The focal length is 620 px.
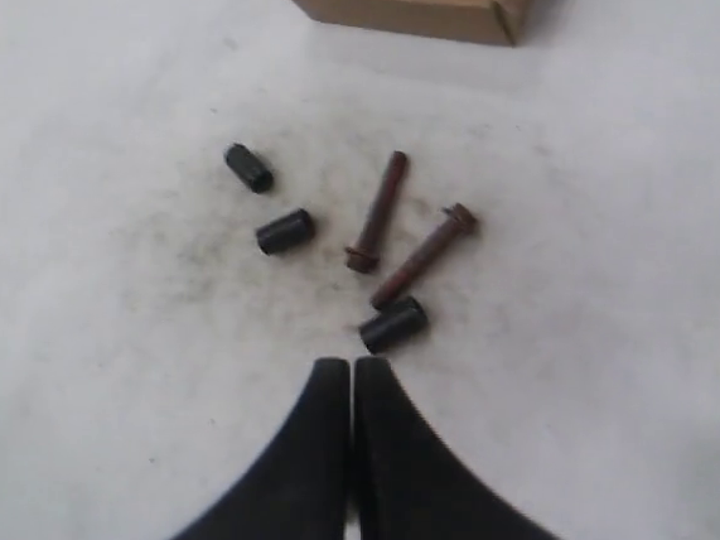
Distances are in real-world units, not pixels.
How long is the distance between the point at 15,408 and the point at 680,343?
0.434 meters

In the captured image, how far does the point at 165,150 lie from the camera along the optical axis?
17.88 inches

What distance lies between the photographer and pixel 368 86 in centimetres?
39.0

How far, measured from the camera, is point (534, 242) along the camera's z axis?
0.322m

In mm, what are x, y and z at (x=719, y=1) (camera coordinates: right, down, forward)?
(181, -135, 309)

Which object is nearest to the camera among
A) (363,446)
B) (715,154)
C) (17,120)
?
(363,446)

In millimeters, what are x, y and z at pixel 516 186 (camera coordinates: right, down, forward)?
(84, -45, 333)

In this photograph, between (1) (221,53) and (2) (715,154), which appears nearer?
(2) (715,154)

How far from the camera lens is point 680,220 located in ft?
0.967

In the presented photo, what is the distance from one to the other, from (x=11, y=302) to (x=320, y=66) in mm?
304

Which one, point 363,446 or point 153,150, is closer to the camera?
point 363,446

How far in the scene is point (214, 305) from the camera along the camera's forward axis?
40.1 centimetres

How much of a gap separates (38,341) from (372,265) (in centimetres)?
27.5

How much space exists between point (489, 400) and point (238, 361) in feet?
0.510

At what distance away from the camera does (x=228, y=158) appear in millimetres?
407

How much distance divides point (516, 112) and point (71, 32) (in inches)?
16.45

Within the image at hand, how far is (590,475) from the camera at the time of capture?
28.6 centimetres

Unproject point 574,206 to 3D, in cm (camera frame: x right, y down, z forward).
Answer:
(11.0, -3.3, 31.7)

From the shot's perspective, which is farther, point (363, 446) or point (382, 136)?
point (382, 136)

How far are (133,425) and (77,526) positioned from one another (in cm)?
7.1

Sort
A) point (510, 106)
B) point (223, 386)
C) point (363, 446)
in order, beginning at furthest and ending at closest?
point (223, 386) > point (510, 106) > point (363, 446)

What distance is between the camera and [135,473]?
0.395 metres

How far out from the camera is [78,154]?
0.496m
